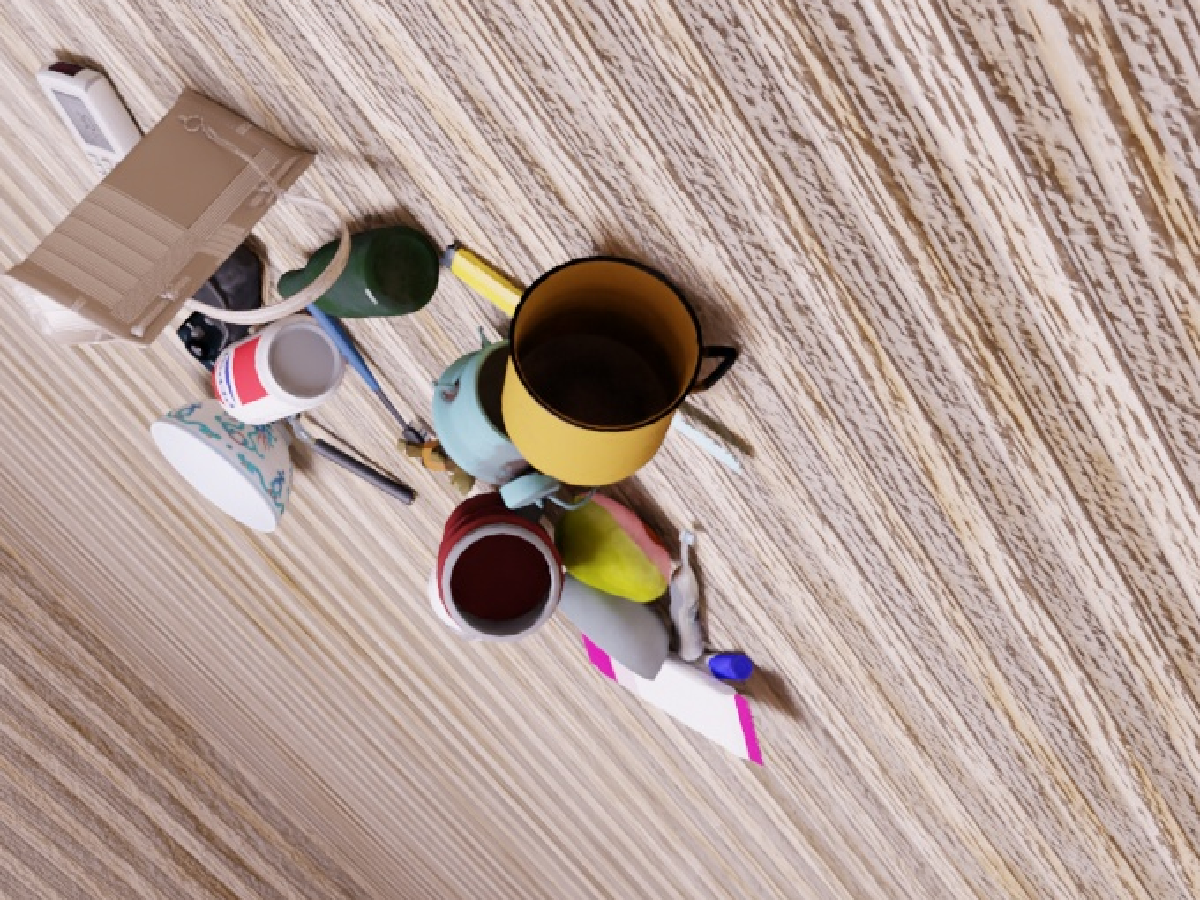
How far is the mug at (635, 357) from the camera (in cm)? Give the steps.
Opposite edges: (669, 280), (520, 451)
Physical span across the line of sight: about 12.4 cm
Span in pixels = sqrt((669 - 520)^2 + (451 - 280)^2) = 227 px
Focal length: about 1620 px
Distance = focal length * physical span / span in pixels = 1620 * 12.4 / 227 = 88.5 cm
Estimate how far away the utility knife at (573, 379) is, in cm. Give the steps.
Opposite edges: (445, 251), (738, 469)
Physical span across the line of sight: about 21.7 cm
Span in pixels = sqrt((738 - 445)^2 + (469 - 251)^2) = 365 px
Distance = focal length * physical span / span in pixels = 1620 * 21.7 / 365 = 96.3 cm
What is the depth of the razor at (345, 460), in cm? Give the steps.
Opposite edges: (292, 421), (415, 501)
Physical span across the line of sight: about 12.6 cm
Span in pixels = sqrt((415 - 292)^2 + (501 - 421)^2) = 147 px
Distance = focal length * physical span / span in pixels = 1620 * 12.6 / 147 = 138.9 cm
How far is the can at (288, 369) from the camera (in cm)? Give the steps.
Opposite edges: (221, 405), (333, 342)
Physical span across the line of sight: about 9.9 cm
Span in pixels = sqrt((333 - 221)^2 + (405 - 342)^2) = 129 px
Distance = focal length * physical span / span in pixels = 1620 * 9.9 / 129 = 124.3 cm
